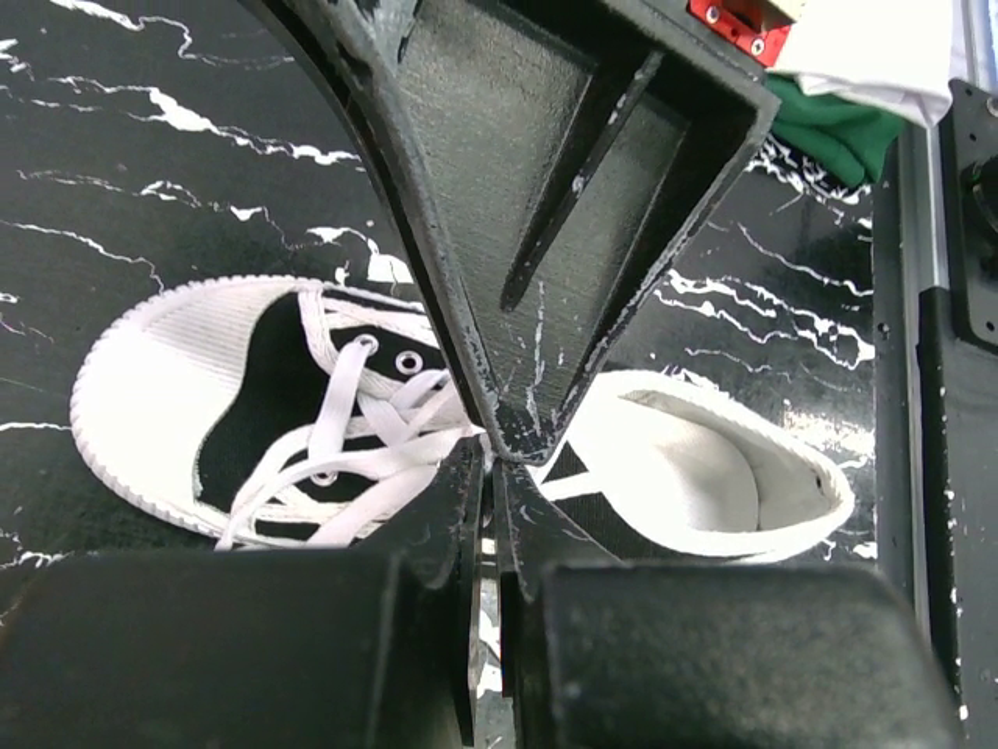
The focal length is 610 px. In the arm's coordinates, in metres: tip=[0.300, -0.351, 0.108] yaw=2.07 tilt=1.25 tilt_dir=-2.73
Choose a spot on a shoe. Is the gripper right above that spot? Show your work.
Shoe: at (697, 476)
Going straight down, the gripper lands at: (493, 458)
Error right in the image ~ 0.094 m
Error up in the image ~ 0.015 m, after correcting for the viewing angle (in raw pixels, the point is below the landing spot)
Image right, in the arm's axes = (cos(yaw), sin(yaw)) = (cos(2.07), sin(2.07)) = (-0.479, 0.878)
Image up, in the arm's axes = (-sin(yaw), cos(yaw)) = (-0.878, -0.479)
Move = error right * image right + error up * image up = 0.094 * (-0.479, 0.878) + 0.015 * (-0.878, -0.479) = (-0.058, 0.075) m
Target = tip + move = (0.300, -0.351) + (-0.058, 0.075) = (0.242, -0.276) m
Distance to move = sqrt((-0.058)**2 + 0.075**2) = 0.095 m
Lined up (within 0.02 m)? 0.095 >= 0.02, so no
